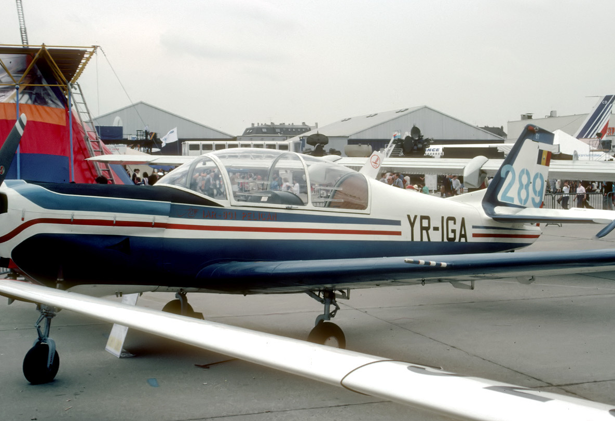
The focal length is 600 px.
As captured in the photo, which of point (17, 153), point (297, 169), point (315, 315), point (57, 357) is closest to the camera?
point (57, 357)

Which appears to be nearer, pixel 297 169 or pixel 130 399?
pixel 130 399

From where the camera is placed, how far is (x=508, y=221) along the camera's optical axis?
310 inches

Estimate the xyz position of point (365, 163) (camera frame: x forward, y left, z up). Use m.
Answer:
(14.67, -1.44, 1.15)

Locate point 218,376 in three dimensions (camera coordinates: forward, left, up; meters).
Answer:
(5.26, 0.78, -1.46)

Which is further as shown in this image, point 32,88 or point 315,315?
point 32,88

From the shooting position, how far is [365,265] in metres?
5.19

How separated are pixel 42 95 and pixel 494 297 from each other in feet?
38.9

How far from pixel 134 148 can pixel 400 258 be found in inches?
1619

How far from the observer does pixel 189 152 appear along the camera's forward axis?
41852 mm

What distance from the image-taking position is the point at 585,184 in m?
33.4

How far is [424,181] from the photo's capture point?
34063 mm

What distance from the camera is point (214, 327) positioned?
3480 mm

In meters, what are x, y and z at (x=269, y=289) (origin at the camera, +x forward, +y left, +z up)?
(5.79, 0.36, -0.77)

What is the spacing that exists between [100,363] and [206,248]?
1465 millimetres

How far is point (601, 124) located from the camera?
50.0 m

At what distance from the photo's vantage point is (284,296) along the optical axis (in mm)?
9476

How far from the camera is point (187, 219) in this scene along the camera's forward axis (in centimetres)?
573

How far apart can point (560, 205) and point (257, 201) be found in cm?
2414

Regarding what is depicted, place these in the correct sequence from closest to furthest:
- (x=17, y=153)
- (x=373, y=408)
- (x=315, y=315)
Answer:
(x=373, y=408), (x=315, y=315), (x=17, y=153)

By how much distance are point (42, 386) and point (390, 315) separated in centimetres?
423

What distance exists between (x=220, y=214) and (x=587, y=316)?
190 inches

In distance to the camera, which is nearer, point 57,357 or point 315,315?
point 57,357
